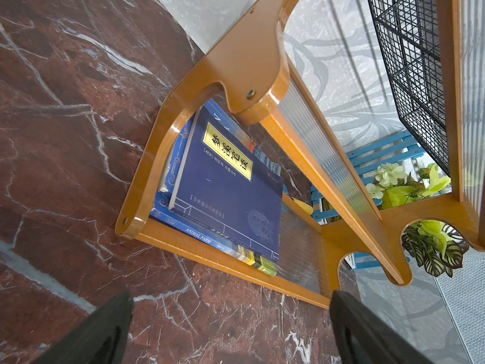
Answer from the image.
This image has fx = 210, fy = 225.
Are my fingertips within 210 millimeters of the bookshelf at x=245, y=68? Yes
